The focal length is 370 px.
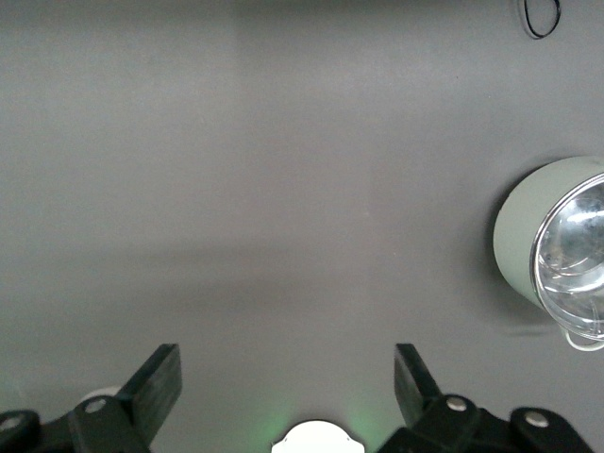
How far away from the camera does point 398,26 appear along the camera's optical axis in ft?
1.775

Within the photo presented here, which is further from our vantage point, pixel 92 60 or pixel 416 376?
pixel 92 60

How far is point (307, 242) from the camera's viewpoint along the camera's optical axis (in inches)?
24.66

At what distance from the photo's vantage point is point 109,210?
62.2cm

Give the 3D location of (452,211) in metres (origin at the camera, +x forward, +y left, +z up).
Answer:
(0.607, -0.247, 0.027)

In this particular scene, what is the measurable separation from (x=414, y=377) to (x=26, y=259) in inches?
29.56

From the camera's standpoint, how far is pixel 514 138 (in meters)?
0.575

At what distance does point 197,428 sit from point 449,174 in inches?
26.85

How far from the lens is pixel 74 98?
1.893 feet

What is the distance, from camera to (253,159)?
1.950 feet

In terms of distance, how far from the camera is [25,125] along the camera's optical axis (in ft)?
1.934

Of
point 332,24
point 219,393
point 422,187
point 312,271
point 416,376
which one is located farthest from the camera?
point 219,393

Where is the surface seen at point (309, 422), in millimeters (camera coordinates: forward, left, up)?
(718, -9, -385)

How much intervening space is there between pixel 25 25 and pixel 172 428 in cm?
75.5

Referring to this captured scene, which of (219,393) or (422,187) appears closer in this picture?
(422,187)

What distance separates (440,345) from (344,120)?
17.30 inches

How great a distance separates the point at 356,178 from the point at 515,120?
0.866 feet

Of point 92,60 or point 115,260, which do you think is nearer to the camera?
point 92,60

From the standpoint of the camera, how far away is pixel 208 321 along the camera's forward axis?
2.195ft

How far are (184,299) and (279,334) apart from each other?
18.5 centimetres

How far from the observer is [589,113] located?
0.563 meters

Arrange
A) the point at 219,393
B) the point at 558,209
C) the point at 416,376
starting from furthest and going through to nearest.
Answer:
the point at 219,393
the point at 558,209
the point at 416,376

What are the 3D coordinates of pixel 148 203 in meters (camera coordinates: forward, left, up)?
(0.617, 0.264, 0.042)
